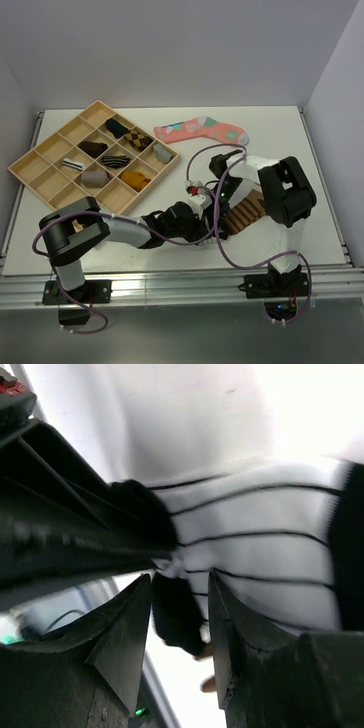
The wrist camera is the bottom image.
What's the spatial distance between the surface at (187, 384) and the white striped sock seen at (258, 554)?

7.4 cm

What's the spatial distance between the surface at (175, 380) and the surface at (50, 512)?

7.2 cm

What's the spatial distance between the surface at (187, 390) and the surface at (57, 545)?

7.8 cm

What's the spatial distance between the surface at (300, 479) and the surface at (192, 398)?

5.4 cm

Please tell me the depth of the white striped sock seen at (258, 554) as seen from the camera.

12.7 cm

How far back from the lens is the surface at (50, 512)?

10.8 cm

